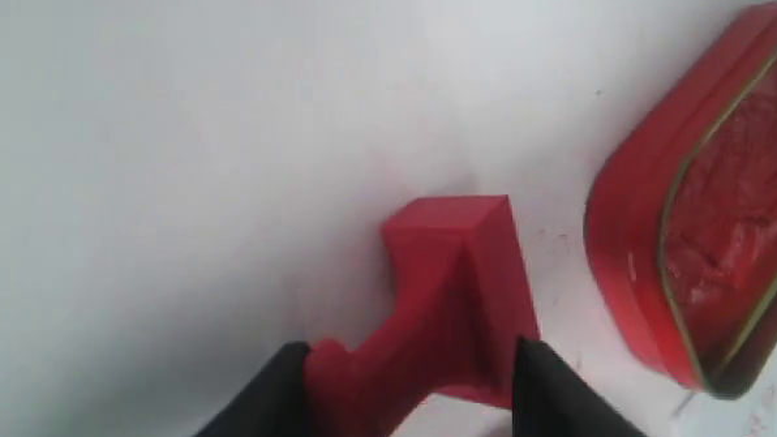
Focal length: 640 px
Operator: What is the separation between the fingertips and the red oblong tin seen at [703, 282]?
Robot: approximately 12.6 centimeters
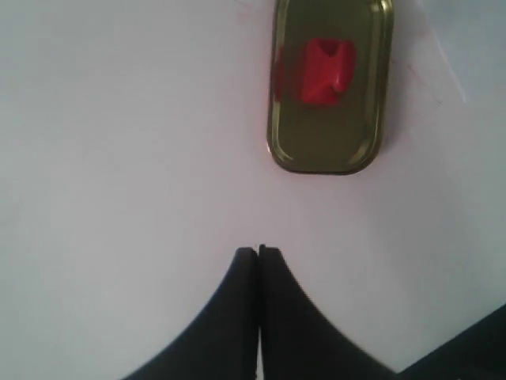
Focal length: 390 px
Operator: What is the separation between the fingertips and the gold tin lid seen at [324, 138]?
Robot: approximately 18.0 centimeters
